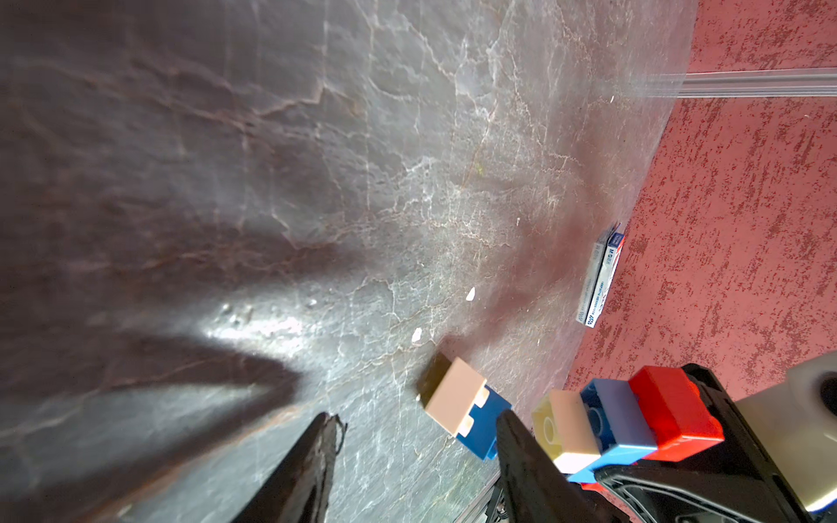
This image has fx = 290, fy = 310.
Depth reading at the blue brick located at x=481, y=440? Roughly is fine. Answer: about 163 millimeters
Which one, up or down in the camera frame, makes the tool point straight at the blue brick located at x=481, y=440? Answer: down
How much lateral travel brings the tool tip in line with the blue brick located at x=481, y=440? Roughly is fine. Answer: right: 36 millimeters
